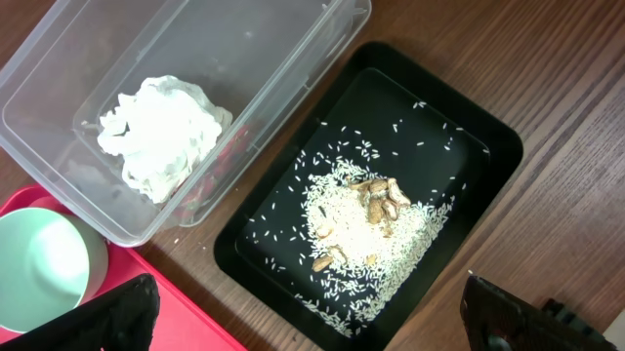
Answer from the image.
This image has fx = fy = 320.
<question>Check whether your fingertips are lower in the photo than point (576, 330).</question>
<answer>no</answer>
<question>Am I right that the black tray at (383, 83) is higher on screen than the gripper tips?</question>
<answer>yes</answer>
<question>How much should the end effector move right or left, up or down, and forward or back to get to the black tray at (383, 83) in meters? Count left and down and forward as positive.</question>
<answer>-0.077, -0.020, +0.276</answer>
